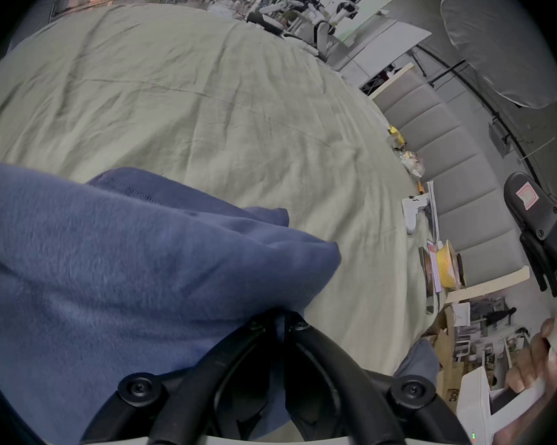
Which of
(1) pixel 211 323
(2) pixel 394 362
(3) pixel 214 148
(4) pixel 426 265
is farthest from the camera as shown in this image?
(4) pixel 426 265

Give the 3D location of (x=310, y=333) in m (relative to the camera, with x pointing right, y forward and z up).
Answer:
(0.015, 0.076, -0.052)

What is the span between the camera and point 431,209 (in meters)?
0.517

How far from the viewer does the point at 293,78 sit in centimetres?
33.9

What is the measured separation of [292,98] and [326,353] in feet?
1.140

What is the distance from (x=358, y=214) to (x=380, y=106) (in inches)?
39.60

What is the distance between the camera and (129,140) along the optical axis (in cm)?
10.9

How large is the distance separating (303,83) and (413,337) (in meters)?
0.574

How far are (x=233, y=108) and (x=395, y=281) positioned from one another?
333 millimetres

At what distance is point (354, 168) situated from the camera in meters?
0.303

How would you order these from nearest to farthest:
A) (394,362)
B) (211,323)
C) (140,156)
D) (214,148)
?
(211,323) → (140,156) → (214,148) → (394,362)

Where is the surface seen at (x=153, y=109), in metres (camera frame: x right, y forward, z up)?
(-0.117, 0.131, 0.109)

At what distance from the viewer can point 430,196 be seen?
50.5cm

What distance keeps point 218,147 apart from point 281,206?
0.262 feet

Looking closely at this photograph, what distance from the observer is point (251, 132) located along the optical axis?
0.620 feet

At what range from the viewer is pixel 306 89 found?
0.347m

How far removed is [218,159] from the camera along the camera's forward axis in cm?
15.2

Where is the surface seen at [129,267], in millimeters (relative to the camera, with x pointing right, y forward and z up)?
(-72, 70, -21)

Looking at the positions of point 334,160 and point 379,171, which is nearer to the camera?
point 334,160

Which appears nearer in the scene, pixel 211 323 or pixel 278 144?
pixel 211 323

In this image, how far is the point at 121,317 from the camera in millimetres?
66

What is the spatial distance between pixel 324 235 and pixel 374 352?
16.2 centimetres

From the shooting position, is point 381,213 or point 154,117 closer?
point 154,117
